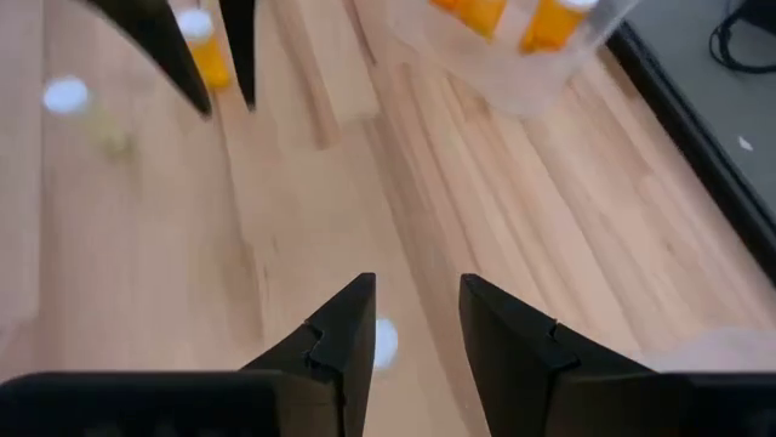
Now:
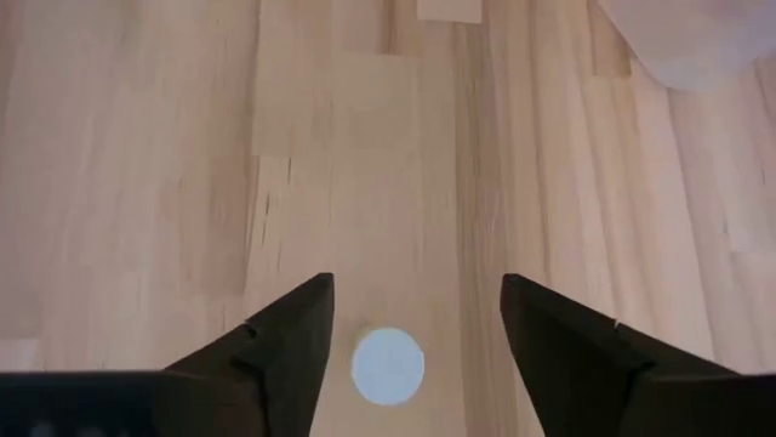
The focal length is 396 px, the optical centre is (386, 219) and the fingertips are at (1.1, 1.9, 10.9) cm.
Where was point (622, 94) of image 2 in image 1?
[490, 131]
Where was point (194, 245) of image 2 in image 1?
[219, 315]
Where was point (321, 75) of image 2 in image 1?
[280, 175]
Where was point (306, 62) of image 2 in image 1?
[266, 169]
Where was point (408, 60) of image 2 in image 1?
[337, 149]
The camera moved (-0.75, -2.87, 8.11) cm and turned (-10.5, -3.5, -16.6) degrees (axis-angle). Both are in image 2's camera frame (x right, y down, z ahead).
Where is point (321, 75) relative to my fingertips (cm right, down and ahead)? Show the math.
In image 1: (280, 175)
Lens distortion: small
Without the rotation = (280, 175) rotated by (10.5, 3.5, 16.6) degrees = (329, 75)
Shift in x = 329 - 321 = 8 px, too small to triangulate
Depth by eye ≈ 22.4 cm
Right of the camera = (x - centre x) · depth / focal length = (321 - 386) · 22.4 / 396 = -3.7 cm
Down from the camera = (y - centre y) · depth / focal length = (75 - 219) · 22.4 / 396 = -8.1 cm
From the fingertips = (right, down, depth) - fingertips = (-3.7, -8.1, 22.4) - (1.1, 1.9, 10.9) = (-4.8, -10.0, 11.5) cm
Would the fingertips close on that exact spot? no
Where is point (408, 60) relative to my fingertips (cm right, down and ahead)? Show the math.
In image 1: (337, 149)
Lens distortion: small
Without the rotation = (337, 149) rotated by (10.5, 3.5, 16.6) degrees = (393, 64)
Shift in x = 393 - 408 = -15 px
Pixels from centre = 393 - 386 = 7 px
Depth = (focal length · move right - pixels from centre · move ahead) / shift = (396 · (-0.75) - 7 · 8.11) / (-15) = (-297 - 56.77) / (-15) = -353.77 / (-15) = 23.6 cm
Right of the camera = (x - centre x) · depth / focal length = (408 - 386) · 23.6 / 396 = 1.3 cm
Down from the camera = (y - centre y) · depth / focal length = (60 - 219) · 23.6 / 396 = -9.5 cm
From the fingertips = (right, down, depth) - fingertips = (1.3, -9.5, 23.6) - (1.1, 1.9, 10.9) = (0.2, -11.4, 12.7) cm
Would the fingertips close on that exact spot? no
